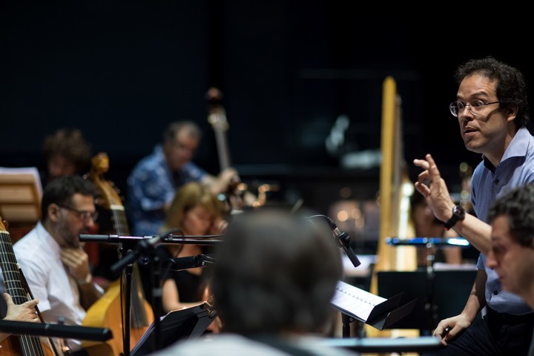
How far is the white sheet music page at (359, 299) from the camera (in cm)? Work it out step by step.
Opposite edges: (339, 281), (386, 300)
Physical span across the view ~ 19.8 cm
Span in pixels = sqrt((386 - 339)**2 + (300 - 281)**2) = 51 px
Focal length ~ 1470 px
Depth = focal length * physical span / span in pixels = 1470 * 19.8 / 51 = 570.7 cm
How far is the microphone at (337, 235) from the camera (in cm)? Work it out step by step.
Opposite edges: (315, 214), (360, 264)
Physical span across the view ~ 26.5 cm
Span in pixels = sqrt((360 - 315)**2 + (264 - 214)**2) = 67 px
Depth = focal length * physical span / span in pixels = 1470 * 26.5 / 67 = 581.4 cm
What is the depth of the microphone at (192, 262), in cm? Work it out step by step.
Opposite edges: (165, 267), (214, 260)
Physical span across the view ~ 19.2 cm
Span in pixels = sqrt((214 - 165)**2 + (267 - 260)**2) = 49 px
Depth = focal length * physical span / span in pixels = 1470 * 19.2 / 49 = 576.0 cm
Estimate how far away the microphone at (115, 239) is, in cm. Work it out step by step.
Opposite edges: (78, 236), (150, 238)
Physical span across the view ~ 27.4 cm
Span in pixels = sqrt((150 - 78)**2 + (238 - 236)**2) = 72 px
Depth = focal length * physical span / span in pixels = 1470 * 27.4 / 72 = 559.4 cm
